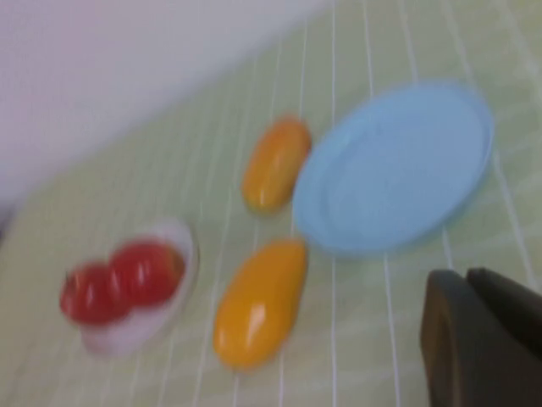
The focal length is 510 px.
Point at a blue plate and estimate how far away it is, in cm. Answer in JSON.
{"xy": [394, 170], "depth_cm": 46.9}
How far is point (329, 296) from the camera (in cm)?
43.7
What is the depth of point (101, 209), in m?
0.91
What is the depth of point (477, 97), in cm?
45.3
